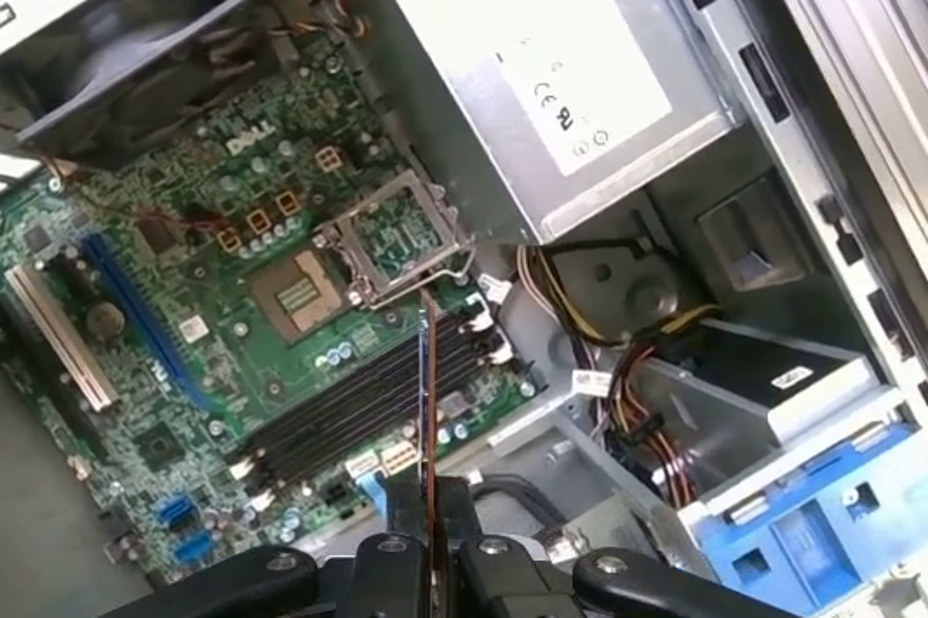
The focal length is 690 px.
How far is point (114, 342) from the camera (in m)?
0.369
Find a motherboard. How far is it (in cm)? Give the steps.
Pixel: (201, 310)
Edges: (53, 436), (440, 196)
Size in the image = sqrt((440 - 53)**2 + (436 - 196)**2) = 455 px
Real size ~ 24.6 cm
Distance = focal length * real size / size in the image = 690 * 24.6 / 455 = 37.3 cm
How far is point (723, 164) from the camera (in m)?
0.270
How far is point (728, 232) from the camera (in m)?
0.236
